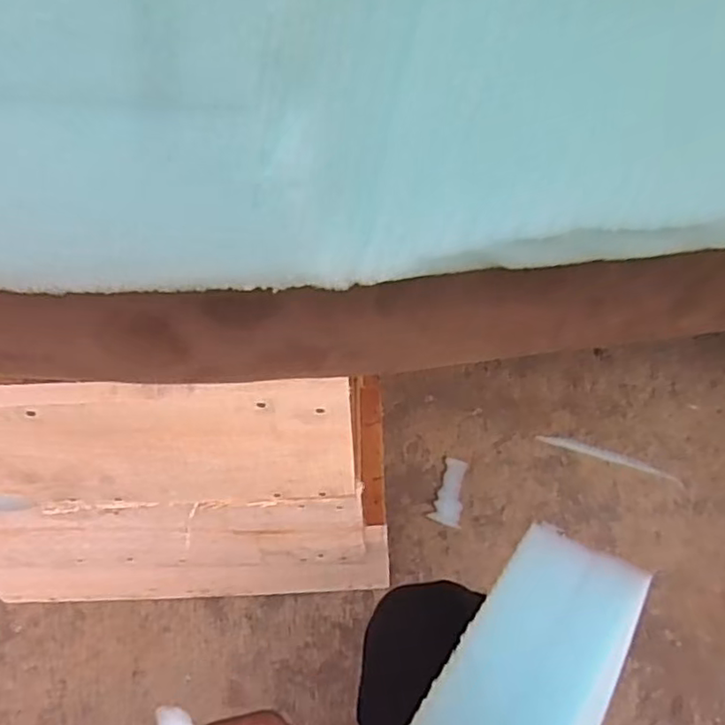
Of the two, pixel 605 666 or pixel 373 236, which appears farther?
pixel 605 666

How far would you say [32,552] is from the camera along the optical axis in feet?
2.044

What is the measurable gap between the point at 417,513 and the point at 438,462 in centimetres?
8.1

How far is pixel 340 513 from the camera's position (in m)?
0.555

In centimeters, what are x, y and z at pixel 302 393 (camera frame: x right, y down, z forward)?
(-3.9, 2.1, 42.5)

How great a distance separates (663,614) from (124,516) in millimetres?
621

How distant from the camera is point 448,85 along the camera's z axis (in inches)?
5.74

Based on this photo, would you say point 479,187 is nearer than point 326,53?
No

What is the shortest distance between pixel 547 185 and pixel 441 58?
0.046 m

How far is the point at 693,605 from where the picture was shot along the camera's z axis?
767mm

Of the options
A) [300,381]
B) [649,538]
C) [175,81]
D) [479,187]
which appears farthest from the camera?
[649,538]

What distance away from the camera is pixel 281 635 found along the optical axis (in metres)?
0.759

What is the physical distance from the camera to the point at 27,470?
1.594 feet

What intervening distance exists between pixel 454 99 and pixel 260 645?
2.405 ft

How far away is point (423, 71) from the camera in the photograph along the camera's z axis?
0.143 metres

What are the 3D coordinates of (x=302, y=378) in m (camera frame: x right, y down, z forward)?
(-0.039, 0.011, 0.422)

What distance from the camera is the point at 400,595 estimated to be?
0.592 meters

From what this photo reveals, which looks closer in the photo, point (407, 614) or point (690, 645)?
point (407, 614)

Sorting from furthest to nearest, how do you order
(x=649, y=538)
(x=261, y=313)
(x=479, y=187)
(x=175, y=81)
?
(x=649, y=538) > (x=261, y=313) > (x=479, y=187) > (x=175, y=81)

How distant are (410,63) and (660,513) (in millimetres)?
837

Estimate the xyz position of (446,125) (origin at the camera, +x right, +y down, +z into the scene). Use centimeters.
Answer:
(2.0, -5.7, 15.3)

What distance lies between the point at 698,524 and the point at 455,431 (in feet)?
1.092

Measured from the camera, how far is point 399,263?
0.184 meters
